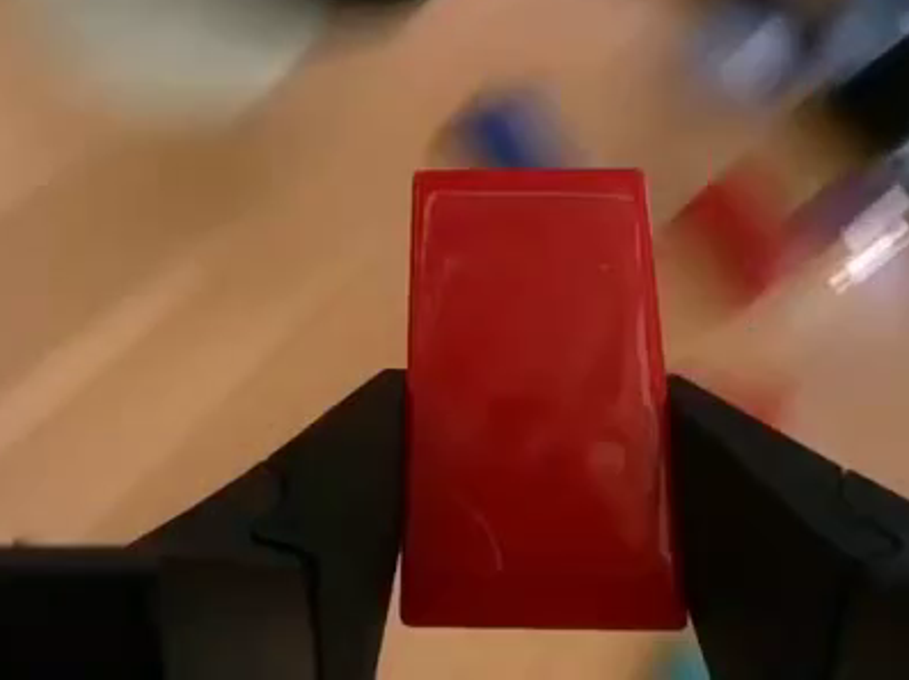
Please tell me how long the red charger block at (539, 550) is.
a) 0.08 m b) 0.06 m
b)
Measure the width of the red charger block at (539, 550) from the image. (in m) Roughly is fine.
0.03 m
Say the depth of the red charger block at (539, 550).
a) 0.01 m b) 0.09 m c) 0.04 m d) 0.02 m
b)
